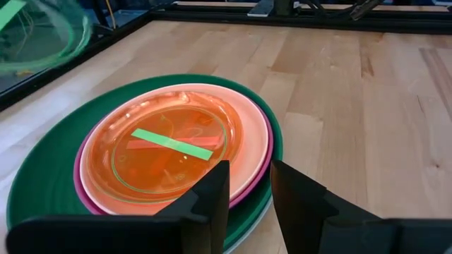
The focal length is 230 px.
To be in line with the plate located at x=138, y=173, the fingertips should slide 9.6 centimeters to the left.
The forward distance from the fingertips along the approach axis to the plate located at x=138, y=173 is 9.4 centimeters.
